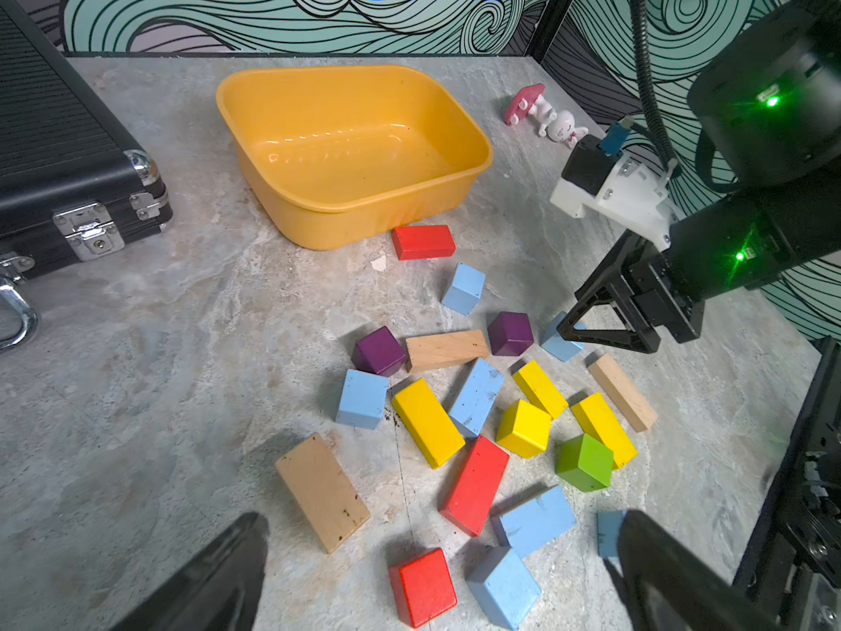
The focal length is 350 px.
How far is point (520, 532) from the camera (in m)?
0.25
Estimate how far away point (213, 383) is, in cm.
24.5
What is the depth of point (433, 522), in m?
0.25
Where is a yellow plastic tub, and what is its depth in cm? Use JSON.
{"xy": [362, 150], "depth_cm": 40.7}
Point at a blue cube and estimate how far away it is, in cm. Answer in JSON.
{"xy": [506, 590], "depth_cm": 21.8}
